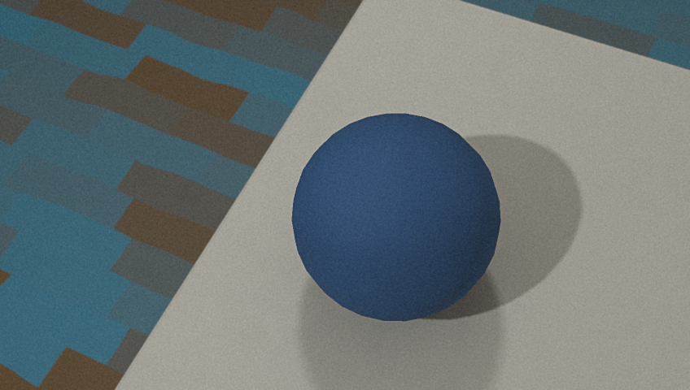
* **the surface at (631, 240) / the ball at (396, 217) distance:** 11 cm.
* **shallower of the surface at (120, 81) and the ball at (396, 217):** The ball at (396, 217).
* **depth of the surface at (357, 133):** 27 cm.
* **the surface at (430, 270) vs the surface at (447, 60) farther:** The surface at (447, 60).
